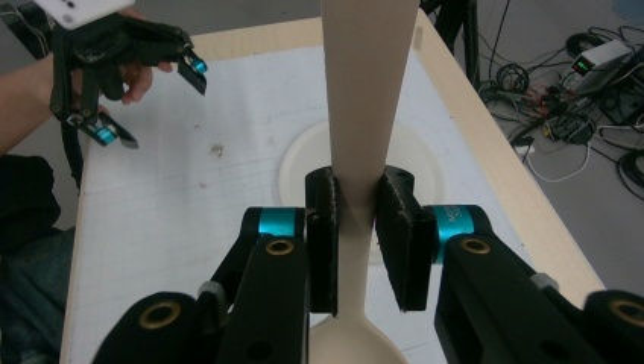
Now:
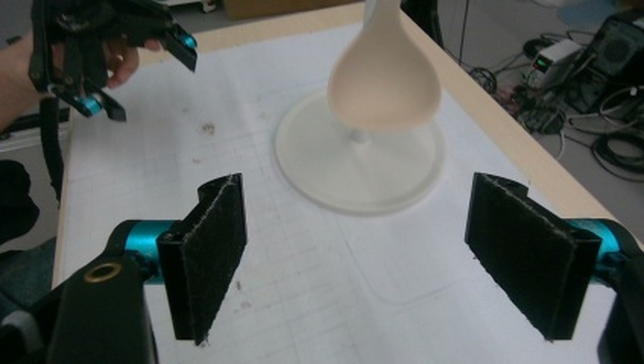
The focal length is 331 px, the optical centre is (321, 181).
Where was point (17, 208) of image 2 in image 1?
[41, 208]
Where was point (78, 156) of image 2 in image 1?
[93, 169]
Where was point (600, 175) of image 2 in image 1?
[620, 193]
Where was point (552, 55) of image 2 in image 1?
[595, 58]
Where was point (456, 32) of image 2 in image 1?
[495, 18]
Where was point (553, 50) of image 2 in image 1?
[598, 52]
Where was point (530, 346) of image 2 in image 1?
out of view
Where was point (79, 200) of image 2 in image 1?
[94, 215]
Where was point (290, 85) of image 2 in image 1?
[302, 108]
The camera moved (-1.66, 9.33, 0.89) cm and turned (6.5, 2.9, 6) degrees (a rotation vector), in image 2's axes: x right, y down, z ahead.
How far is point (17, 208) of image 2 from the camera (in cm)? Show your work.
Same point in image 1: (41, 208)
Lens distortion: small
Without the rotation = (41, 208) rotated by (-6.5, -2.9, -6) degrees = (11, 281)
Parallax in y = 281 - 208 = 73 px
Pixels from centre = 281 - 181 = 100 px
Depth = (focal length * move down - pixels from centre * move ahead) / parallax = (331 * 9.33 - 100 * 0.89) / 73 = (3088.23 - 89) / 73 = 2999.23 / 73 = 41.1 cm
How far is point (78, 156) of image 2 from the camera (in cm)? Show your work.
Same point in image 1: (93, 169)
Lens distortion: small
Without the rotation = (93, 169) rotated by (-6.5, -2.9, -6) degrees = (68, 233)
Parallax in y = 233 - 156 = 77 px
Pixels from centre = 233 - 181 = 52 px
Depth = (focal length * move down - pixels from centre * move ahead) / parallax = (331 * 9.33 - 52 * 0.89) / 77 = (3088.23 - 46.28) / 77 = 3041.95 / 77 = 39.5 cm
